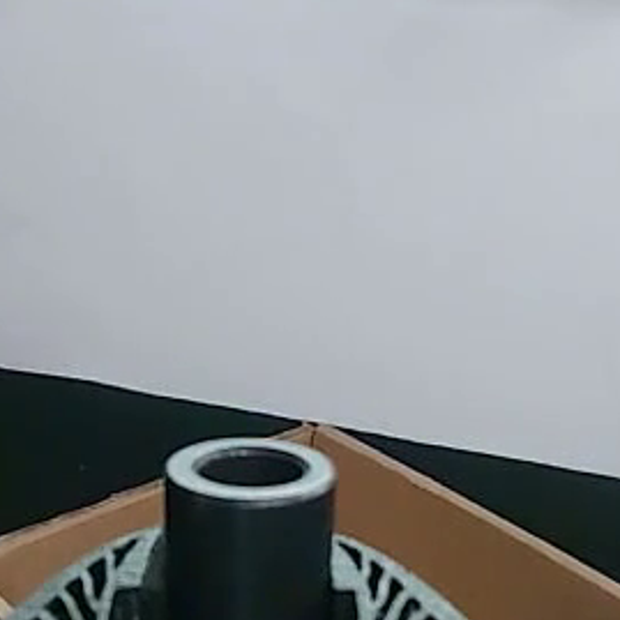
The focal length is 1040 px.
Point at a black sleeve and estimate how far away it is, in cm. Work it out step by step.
Position in the image: (250, 609)
Opposite edges: (167, 617), (328, 617)
Size in pixels = 328 - 167 = 161 px
Physical size ≈ 1.8 cm
Distance from the camera = focal length · physical size / size in pixels = 1040 · 1.8 / 161 = 11.6 cm
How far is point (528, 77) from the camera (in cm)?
41.9
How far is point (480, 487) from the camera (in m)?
0.471
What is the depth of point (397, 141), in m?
0.443
